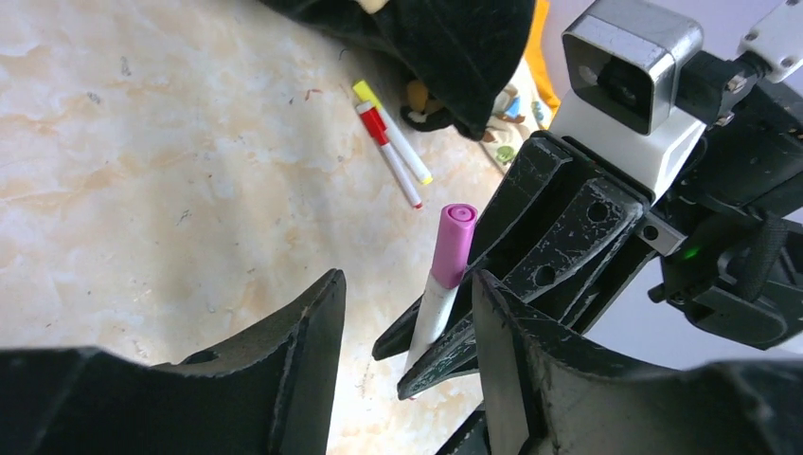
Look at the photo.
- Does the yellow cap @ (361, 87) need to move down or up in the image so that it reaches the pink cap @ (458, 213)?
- Down
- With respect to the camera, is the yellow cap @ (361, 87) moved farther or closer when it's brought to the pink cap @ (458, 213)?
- Closer
